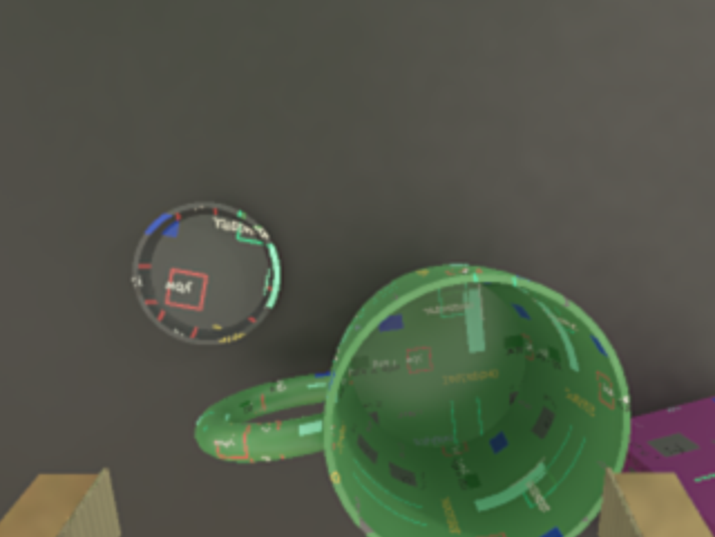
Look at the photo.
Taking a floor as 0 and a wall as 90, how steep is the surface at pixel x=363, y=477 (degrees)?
Approx. 87 degrees
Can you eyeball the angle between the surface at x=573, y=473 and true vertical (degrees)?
Approx. 2 degrees
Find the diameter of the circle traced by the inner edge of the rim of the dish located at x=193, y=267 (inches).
Approx. 2 inches
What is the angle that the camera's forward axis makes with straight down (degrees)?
Approx. 6 degrees
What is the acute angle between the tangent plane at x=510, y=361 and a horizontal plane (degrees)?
Approx. 0 degrees
